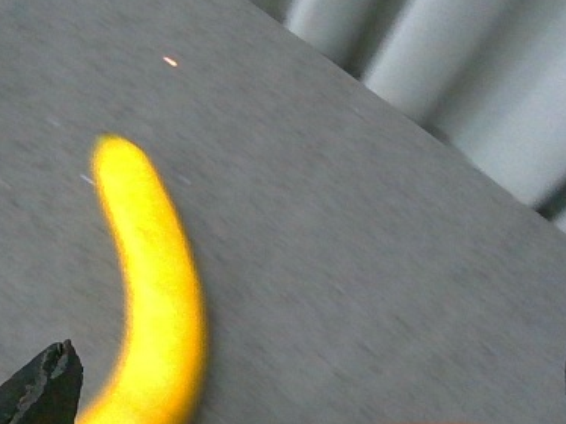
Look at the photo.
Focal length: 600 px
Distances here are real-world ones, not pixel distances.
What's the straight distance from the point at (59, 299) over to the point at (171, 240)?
6.4 centimeters

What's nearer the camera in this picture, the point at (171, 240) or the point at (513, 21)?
the point at (171, 240)

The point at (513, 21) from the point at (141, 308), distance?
30.1 centimeters

